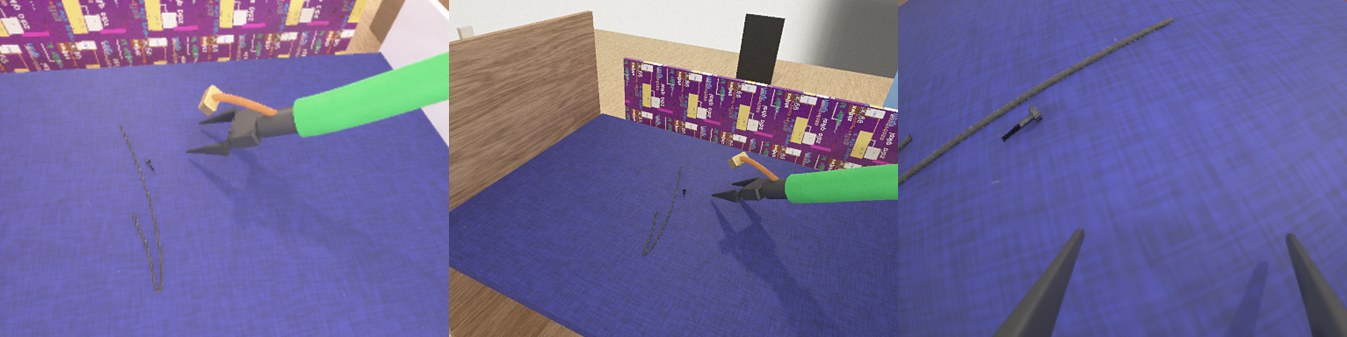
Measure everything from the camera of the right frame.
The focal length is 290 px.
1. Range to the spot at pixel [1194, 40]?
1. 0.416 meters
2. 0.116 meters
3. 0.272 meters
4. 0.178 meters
4
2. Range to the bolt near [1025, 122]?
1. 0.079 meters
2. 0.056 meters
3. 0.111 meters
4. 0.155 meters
4
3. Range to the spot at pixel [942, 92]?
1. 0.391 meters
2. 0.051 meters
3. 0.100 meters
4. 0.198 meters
4
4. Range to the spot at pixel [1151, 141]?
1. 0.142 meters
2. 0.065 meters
1
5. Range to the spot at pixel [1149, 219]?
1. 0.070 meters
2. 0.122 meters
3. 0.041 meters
2
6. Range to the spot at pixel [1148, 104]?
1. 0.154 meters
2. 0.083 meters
1
